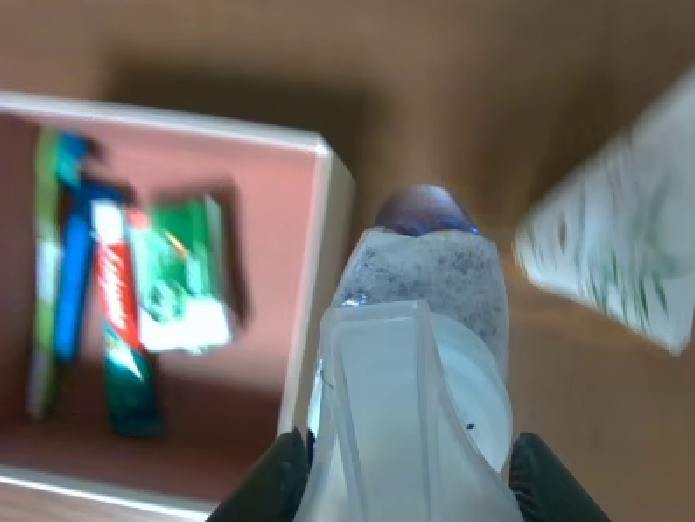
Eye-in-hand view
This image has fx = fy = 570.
Prompt: How far does the surface at (177, 39) lie from the point of view of this shot? In centimeters, please. A rough figure will do. Digits only.
Response: 39

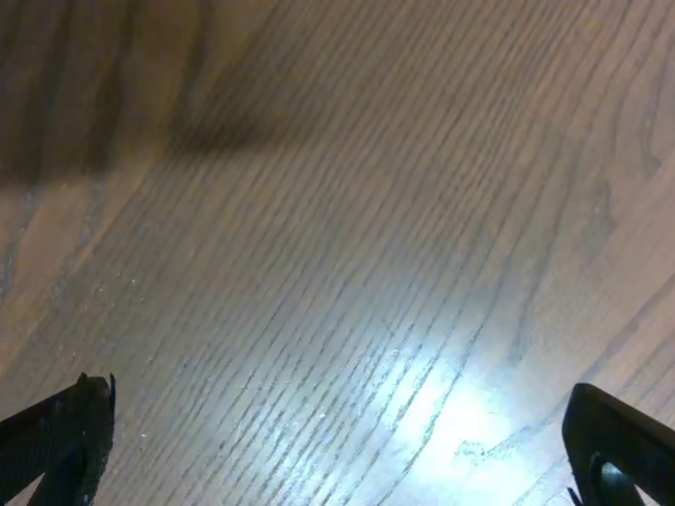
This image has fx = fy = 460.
Prompt: How far does the surface at (578, 374) lie from the point of view of this shot? In centimeters, please. A rough figure will do. Digits only.
Response: 22

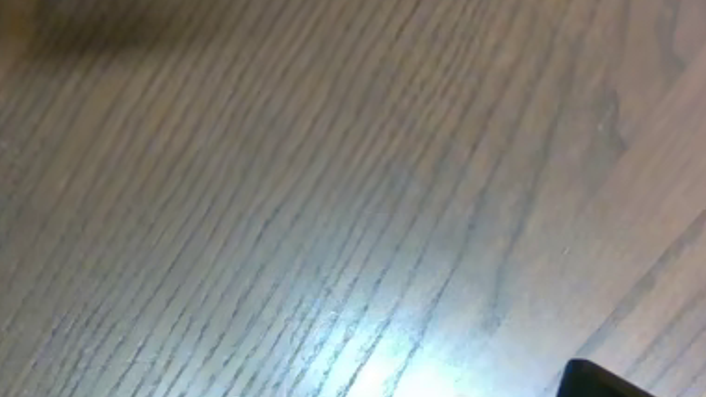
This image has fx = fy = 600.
Prompt: How far does the surface at (469, 184) lie from the point of view of this shot? In centimeters, please. A rough figure will do. Digits only.
Response: 21

